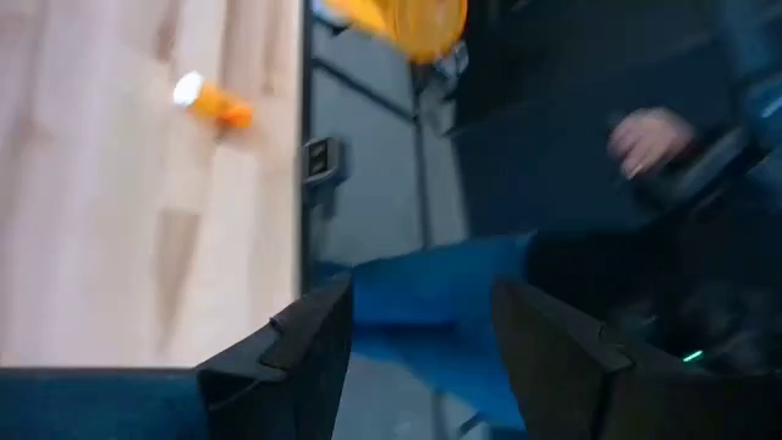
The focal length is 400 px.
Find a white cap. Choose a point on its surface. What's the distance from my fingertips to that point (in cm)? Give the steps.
Where the fingertips would meet: at (430, 292), depth ≈ 11.0 cm
White cap: at (191, 83), depth ≈ 33.5 cm
Ahead = object depth - fingertip depth = 33.5 - 11.0 = 22.5 cm
Right of the fingertips ≈ -18.3 cm
Down from the fingertips ≈ -13.8 cm
Straight-line distance = √(ahead² + right² + down²) = √(22.5² + (-18.3)² + (-13.8)²) = 32.1 cm
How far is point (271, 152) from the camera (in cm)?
40.6
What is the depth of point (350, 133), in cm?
178.8
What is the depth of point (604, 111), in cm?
197.5
